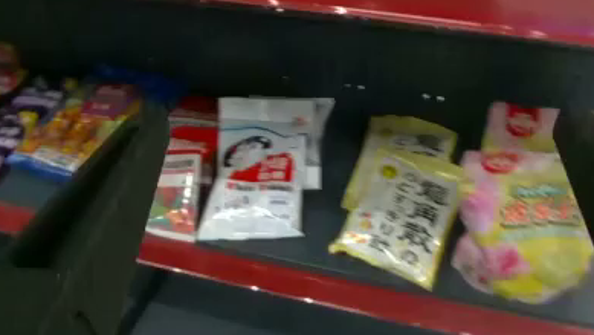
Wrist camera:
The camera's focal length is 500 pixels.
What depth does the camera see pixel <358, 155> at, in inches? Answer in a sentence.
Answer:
Pixel <358, 155> has a depth from the camera of 29.9 inches.
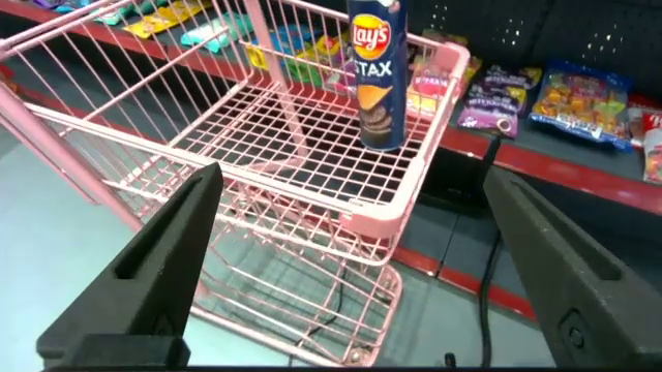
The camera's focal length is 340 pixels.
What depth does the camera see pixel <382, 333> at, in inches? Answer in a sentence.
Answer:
Pixel <382, 333> has a depth from the camera of 31.8 inches.
